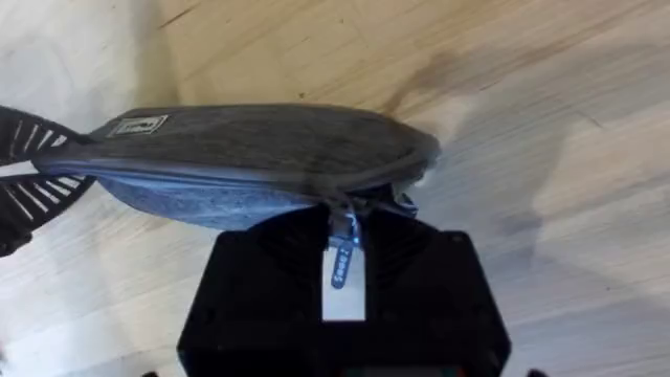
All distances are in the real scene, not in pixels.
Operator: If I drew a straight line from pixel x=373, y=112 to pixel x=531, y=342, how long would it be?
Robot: approx 17.2 cm
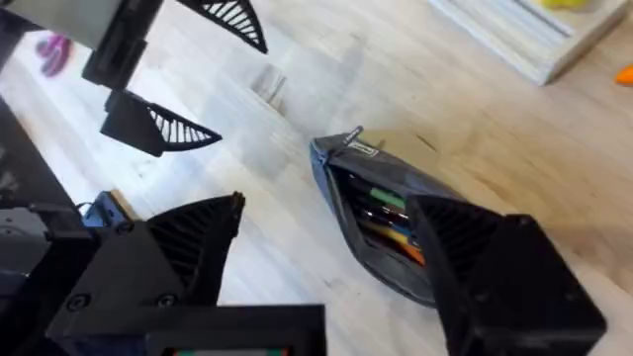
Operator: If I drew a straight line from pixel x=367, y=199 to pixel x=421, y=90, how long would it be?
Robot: approx 15.3 cm
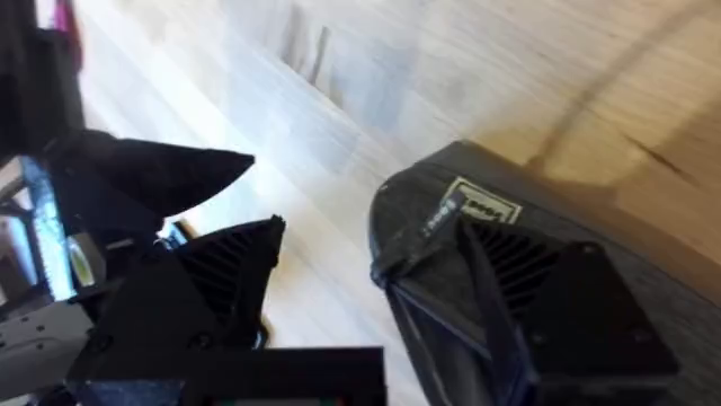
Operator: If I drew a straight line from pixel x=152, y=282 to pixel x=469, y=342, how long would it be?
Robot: approx 13.2 cm
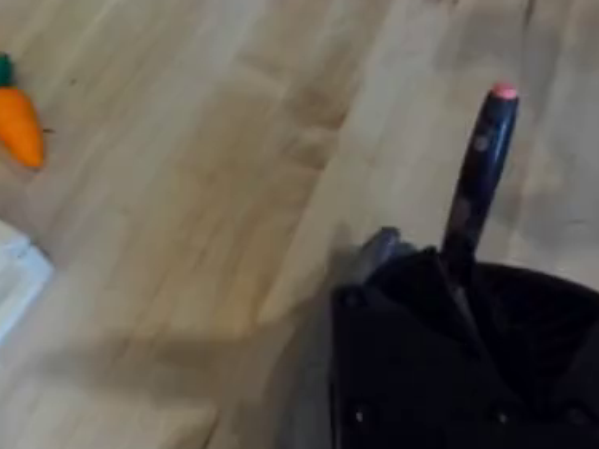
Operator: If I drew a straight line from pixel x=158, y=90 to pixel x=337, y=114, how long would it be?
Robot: approx 12.0 cm
